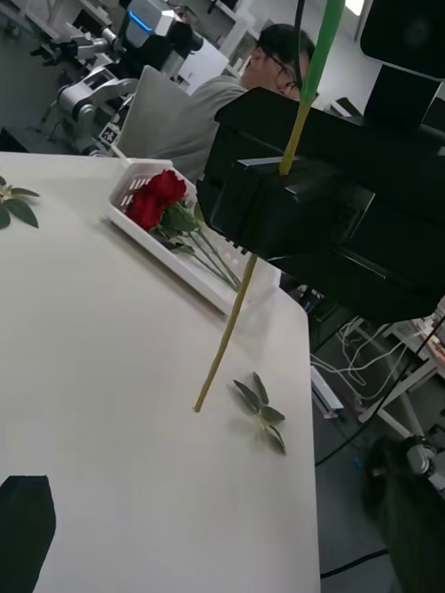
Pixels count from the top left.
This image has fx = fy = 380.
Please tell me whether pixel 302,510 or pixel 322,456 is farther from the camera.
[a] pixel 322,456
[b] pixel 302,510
a
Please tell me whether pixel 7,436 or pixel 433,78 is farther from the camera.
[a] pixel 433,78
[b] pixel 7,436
b
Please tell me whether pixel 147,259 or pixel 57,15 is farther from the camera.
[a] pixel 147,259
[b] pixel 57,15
b
